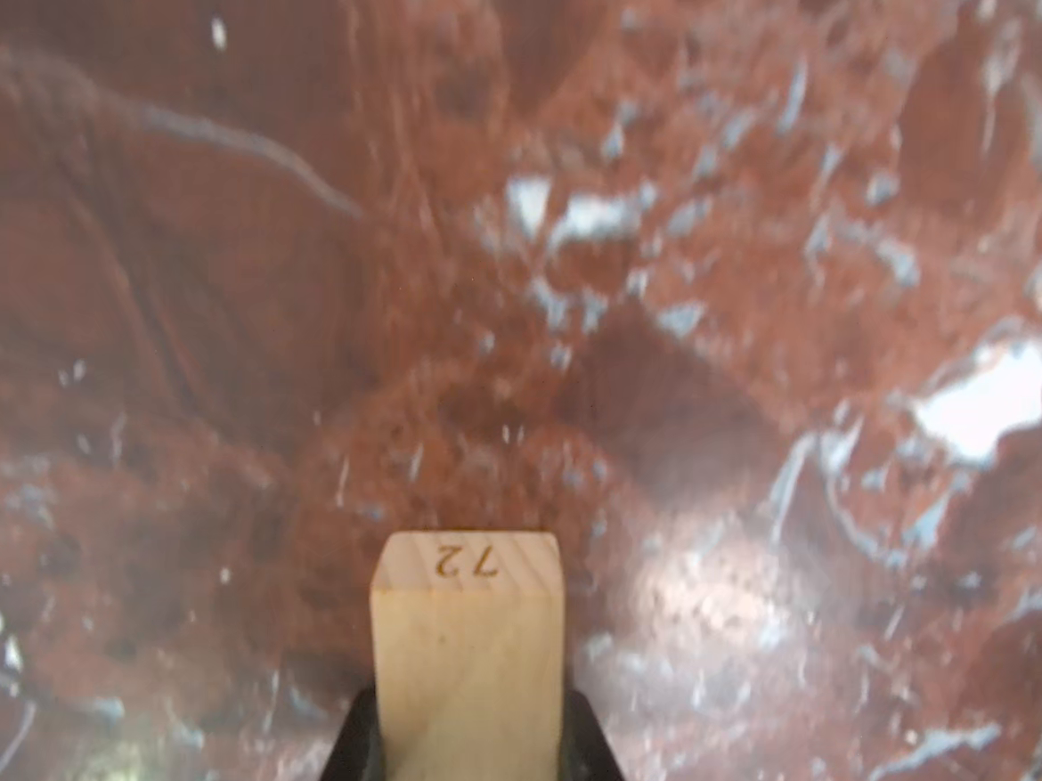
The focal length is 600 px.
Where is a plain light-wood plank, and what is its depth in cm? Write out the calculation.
Location: (467, 596)
Edge pixels: (381, 728), (561, 728)
Size in pixels = 561 - 381 = 180 px
Real size ≈ 2.4 cm
Distance from the camera = focal length * real size / size in pixels = 600 * 2.4 / 180 = 8.0 cm
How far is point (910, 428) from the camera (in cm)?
8.7
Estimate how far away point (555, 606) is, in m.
0.077
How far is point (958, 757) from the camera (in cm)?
10.2
